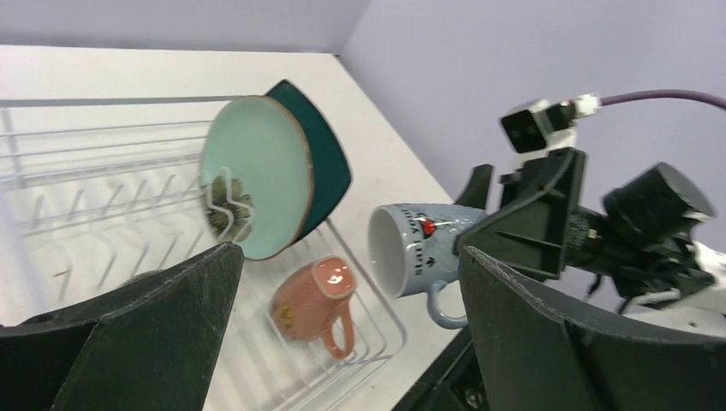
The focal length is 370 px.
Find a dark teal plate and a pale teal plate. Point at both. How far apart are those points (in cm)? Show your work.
Dark teal plate: pixel (331, 170), depth ≈ 43.1 cm
Pale teal plate: pixel (255, 151), depth ≈ 45.0 cm
Difference across the image ≈ 9.8 cm
Depth difference = 45.0 - 43.1 = 1.9 cm
Distance = √(difference across the image² + depth difference²) = √(9.8² + 1.9²) = 10.0 cm
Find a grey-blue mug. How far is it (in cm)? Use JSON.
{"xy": [414, 230], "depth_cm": 25.1}
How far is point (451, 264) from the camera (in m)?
0.256
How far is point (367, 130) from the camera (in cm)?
84.7
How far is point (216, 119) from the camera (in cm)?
47.2
